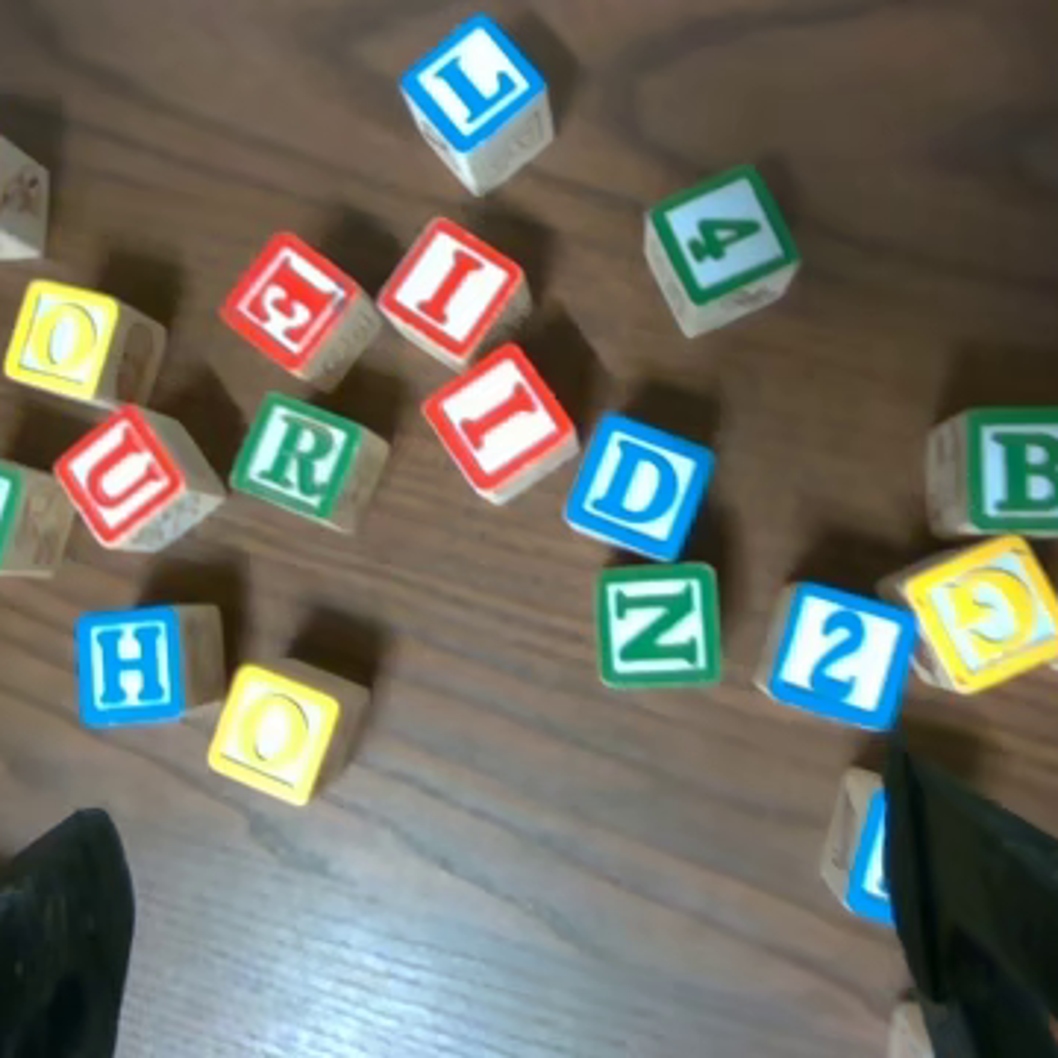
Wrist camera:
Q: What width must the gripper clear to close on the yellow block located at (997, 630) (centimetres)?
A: 3.1 cm
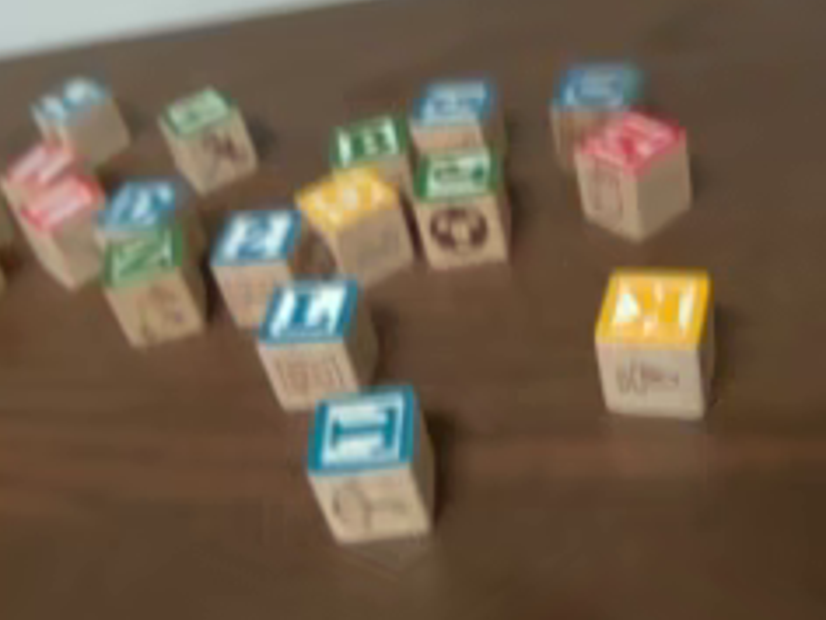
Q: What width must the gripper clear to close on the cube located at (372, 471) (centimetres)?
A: 3.4 cm
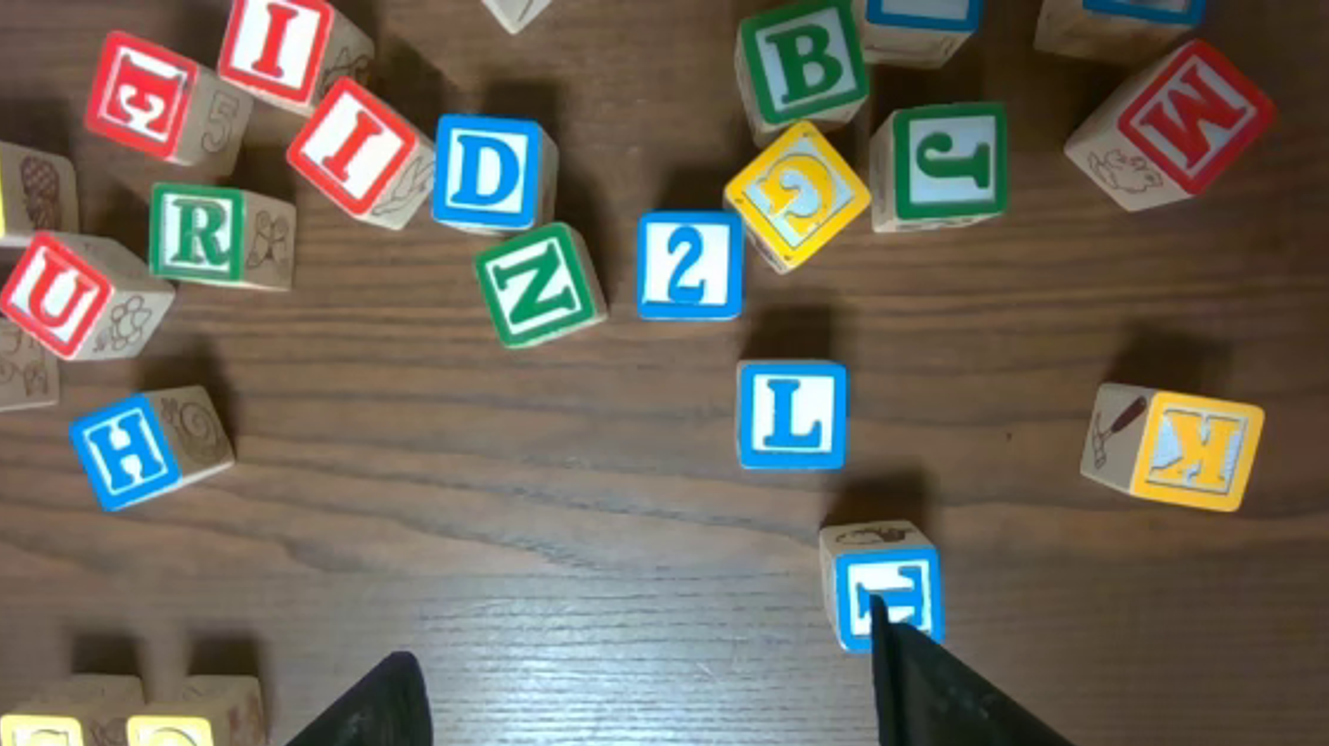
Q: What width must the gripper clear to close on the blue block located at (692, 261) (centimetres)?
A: 3.0 cm
